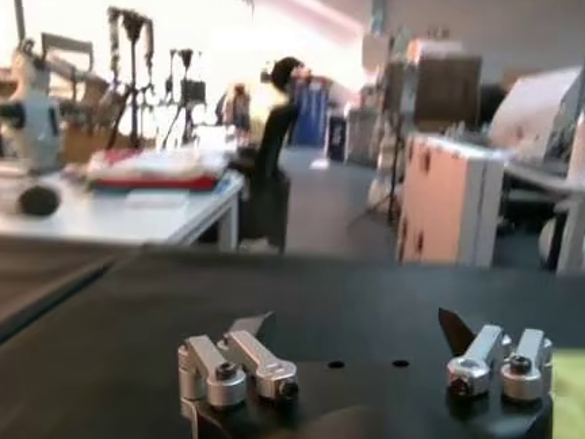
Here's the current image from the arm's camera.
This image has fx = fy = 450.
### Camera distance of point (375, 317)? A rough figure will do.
approximately 45 cm

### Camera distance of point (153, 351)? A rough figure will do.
approximately 40 cm

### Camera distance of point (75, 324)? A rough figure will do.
approximately 44 cm

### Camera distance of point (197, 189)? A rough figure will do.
approximately 91 cm

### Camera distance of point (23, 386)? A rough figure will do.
approximately 36 cm

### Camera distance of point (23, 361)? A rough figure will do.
approximately 39 cm

